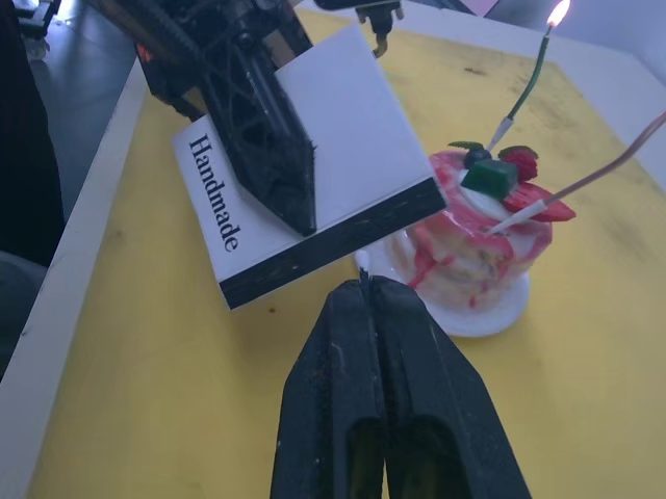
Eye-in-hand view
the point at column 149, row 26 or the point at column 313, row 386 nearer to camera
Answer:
point at column 313, row 386
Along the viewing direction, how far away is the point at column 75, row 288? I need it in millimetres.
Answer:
203
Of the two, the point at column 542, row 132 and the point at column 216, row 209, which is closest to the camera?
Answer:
point at column 216, row 209
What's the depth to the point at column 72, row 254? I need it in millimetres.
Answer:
215
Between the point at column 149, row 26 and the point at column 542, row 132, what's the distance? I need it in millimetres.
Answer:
411
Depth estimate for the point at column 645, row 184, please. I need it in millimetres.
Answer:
411
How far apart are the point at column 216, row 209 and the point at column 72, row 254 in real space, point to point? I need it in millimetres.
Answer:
130
